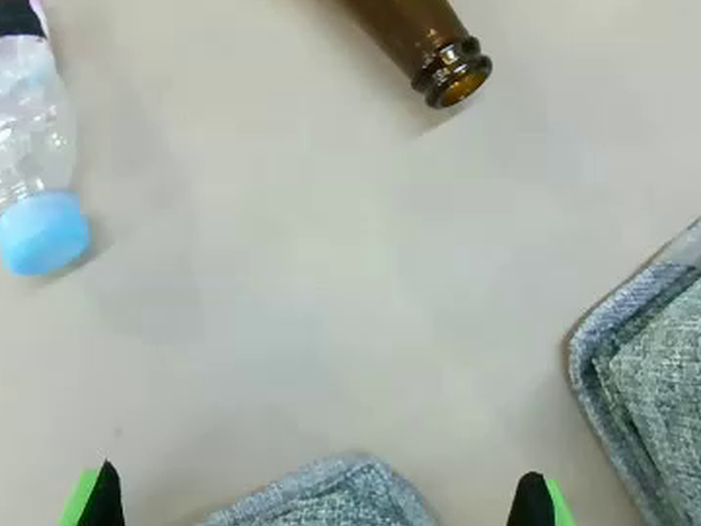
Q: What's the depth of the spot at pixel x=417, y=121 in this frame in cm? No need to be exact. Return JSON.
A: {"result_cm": 25}
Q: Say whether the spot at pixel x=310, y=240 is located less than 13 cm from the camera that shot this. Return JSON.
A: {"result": false}
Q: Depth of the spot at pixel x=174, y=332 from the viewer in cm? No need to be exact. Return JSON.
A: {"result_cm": 24}
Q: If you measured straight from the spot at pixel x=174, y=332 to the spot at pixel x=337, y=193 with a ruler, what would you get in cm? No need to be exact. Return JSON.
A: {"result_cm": 7}
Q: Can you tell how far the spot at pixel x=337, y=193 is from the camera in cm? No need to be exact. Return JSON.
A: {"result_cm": 25}
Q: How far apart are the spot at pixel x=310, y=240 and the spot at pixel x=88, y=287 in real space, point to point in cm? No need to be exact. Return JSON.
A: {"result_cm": 8}
